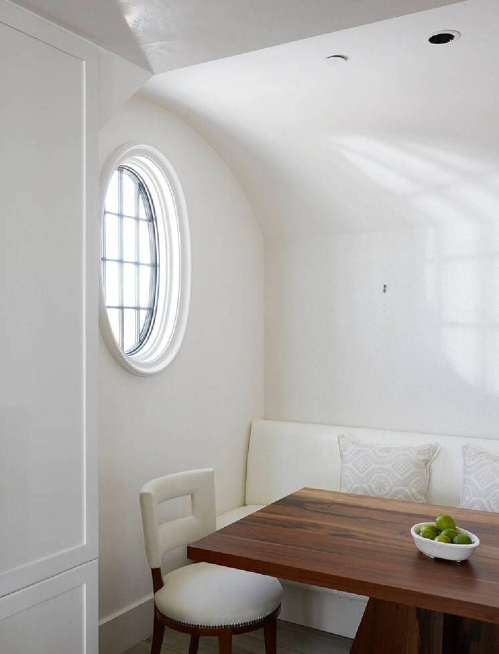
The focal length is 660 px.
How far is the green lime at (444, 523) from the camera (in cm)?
218.2
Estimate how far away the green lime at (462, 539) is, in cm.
211.9
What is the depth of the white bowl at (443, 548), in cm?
211.3
